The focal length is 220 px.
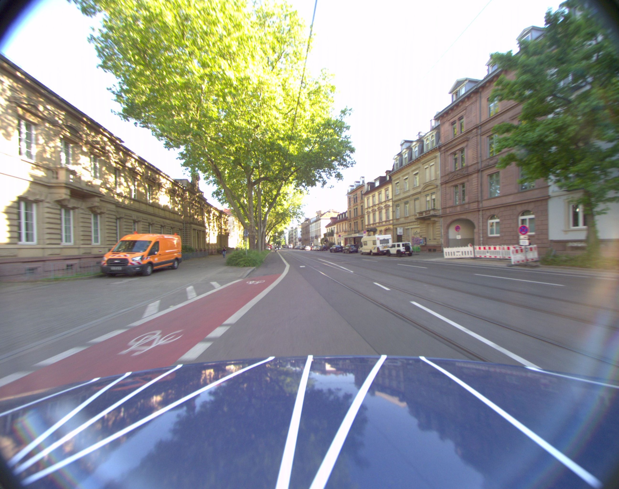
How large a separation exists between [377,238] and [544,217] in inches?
609

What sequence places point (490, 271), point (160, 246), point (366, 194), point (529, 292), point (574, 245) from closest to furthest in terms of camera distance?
point (529, 292) < point (490, 271) < point (160, 246) < point (574, 245) < point (366, 194)

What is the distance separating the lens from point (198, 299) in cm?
737

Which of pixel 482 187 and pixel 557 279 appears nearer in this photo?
pixel 557 279

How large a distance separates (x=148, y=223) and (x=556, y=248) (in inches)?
1402

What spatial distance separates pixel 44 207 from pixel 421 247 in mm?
34819

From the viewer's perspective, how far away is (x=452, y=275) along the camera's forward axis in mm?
10902

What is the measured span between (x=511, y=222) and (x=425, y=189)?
11496 mm

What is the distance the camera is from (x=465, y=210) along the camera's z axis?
22.9 meters

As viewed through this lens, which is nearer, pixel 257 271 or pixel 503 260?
pixel 257 271

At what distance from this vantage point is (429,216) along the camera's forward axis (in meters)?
26.5

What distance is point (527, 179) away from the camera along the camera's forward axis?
1203 centimetres

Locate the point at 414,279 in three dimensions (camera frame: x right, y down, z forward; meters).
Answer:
(4.68, 1.47, 9.81)

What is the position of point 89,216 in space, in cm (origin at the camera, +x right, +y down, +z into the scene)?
(-1501, -205, 1476)

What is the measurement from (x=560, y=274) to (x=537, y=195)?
31.3 feet

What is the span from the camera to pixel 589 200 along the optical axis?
434 inches

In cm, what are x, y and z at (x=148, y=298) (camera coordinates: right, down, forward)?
(-563, 180, 754)

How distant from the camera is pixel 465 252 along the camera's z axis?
1880 centimetres

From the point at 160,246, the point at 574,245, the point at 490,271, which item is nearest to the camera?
the point at 490,271

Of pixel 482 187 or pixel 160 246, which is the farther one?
pixel 482 187

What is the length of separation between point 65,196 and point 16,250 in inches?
142

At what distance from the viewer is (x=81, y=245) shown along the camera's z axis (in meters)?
14.1

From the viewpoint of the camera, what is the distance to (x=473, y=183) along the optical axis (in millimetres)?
22027
